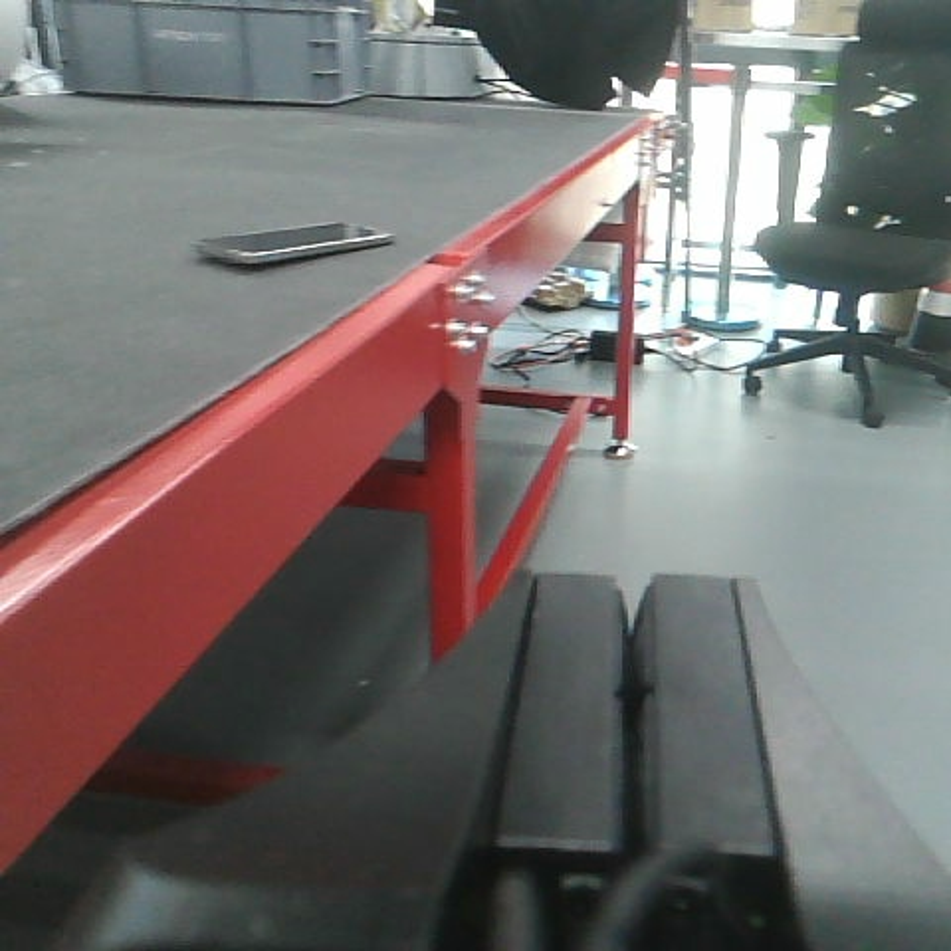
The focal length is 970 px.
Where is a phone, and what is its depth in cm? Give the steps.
Position in the image: (296, 242)
Edges: (199, 256), (386, 233)
Size in pixels = √((386 − 199)² + (256 − 233)²) = 188 px
Physical size ≈ 16.3 cm
Depth = focal length × physical size / size in pixels = 970 × 16.3 / 188 = 84.1 cm
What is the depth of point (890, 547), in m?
1.982
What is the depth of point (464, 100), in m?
2.491
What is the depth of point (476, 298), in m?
0.885
